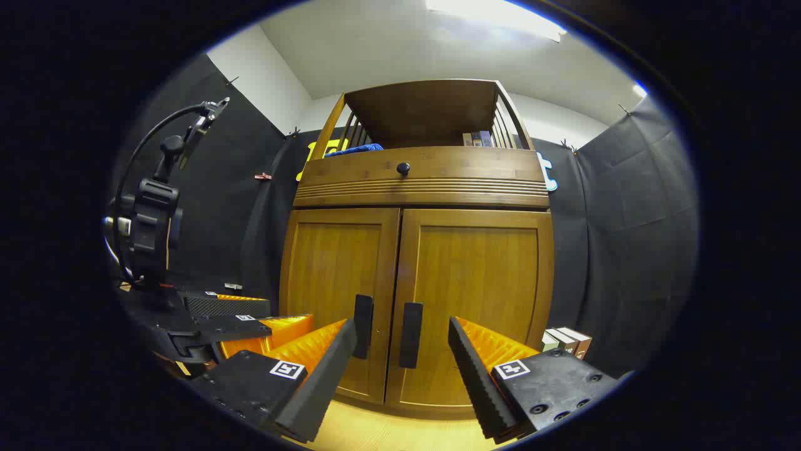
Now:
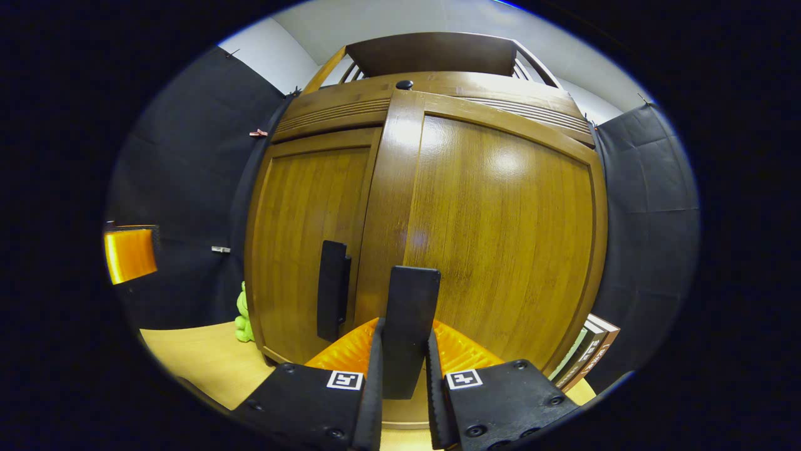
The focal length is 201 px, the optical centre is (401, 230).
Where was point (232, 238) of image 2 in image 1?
[244, 277]
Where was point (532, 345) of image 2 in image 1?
hidden
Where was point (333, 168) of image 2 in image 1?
[354, 240]
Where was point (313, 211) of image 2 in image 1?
[341, 271]
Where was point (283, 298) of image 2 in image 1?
hidden
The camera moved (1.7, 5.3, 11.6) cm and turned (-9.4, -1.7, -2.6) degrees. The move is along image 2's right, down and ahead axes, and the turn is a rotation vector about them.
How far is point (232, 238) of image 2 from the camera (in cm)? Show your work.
In image 1: (244, 277)
Lens distortion: too large to triangulate
Depth by eye ≈ 68.8 cm
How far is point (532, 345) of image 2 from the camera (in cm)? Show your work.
In image 1: hidden, so can't triangulate
Depth by eye ≈ 13.8 cm
